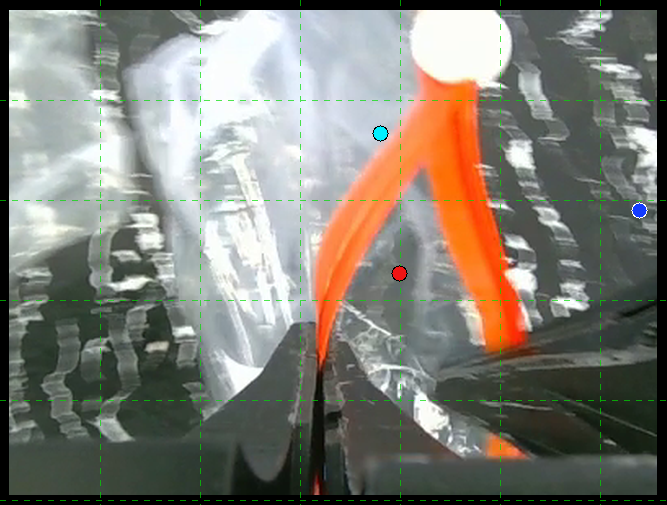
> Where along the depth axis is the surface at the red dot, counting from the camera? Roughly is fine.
Its depth is about 461 millimeters.
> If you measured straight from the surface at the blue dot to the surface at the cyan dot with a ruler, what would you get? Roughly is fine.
The distance is about 224 millimeters.
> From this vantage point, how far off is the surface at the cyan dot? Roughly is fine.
Somewhere near 504 millimeters.
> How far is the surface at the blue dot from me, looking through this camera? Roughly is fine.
522 millimeters or so.
